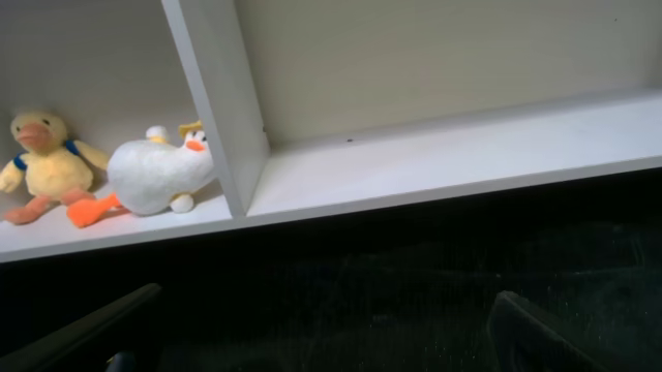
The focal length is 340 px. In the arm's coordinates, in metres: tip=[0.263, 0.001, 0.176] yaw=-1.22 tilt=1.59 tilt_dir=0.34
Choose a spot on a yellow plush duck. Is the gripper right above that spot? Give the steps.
Yellow plush duck: at (52, 165)
Spot straight below the gripper: below the image
Error right in the image ≈ -0.334 m
Error up in the image ≈ 0.278 m
Image right, in the arm's axes = (cos(yaw), sin(yaw)) = (cos(-1.22), sin(-1.22)) = (0.344, -0.939)
Image up, in the arm's axes = (-sin(yaw), cos(yaw)) = (0.939, 0.344)
Move = error right * image right + error up * image up = -0.334 * (0.344, -0.939) + 0.278 * (0.939, 0.344) = (0.146, 0.409) m
Target = tip + move = (0.263, 0.001) + (0.146, 0.409) = (0.409, 0.410) m
Length of the move = sqrt(0.146^2 + 0.409^2) = 0.434 m
Lined up (within 0.02 m)? 0.434 >= 0.02, so no
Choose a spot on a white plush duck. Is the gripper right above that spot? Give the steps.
White plush duck: at (159, 172)
Spot straight below the gripper: below the image
Error right in the image ≈ -0.175 m
Error up in the image ≈ 0.218 m
Image right, in the arm's axes = (cos(yaw), sin(yaw)) = (cos(-1.22), sin(-1.22)) = (0.344, -0.939)
Image up, in the arm's axes = (-sin(yaw), cos(yaw)) = (0.939, 0.344)
Move = error right * image right + error up * image up = -0.175 * (0.344, -0.939) + 0.218 * (0.939, 0.344) = (0.145, 0.239) m
Target = tip + move = (0.263, 0.001) + (0.145, 0.239) = (0.408, 0.240) m
Length of the move = sqrt(0.145^2 + 0.239^2) = 0.280 m
Lined up (within 0.02 m)? 0.280 >= 0.02, so no
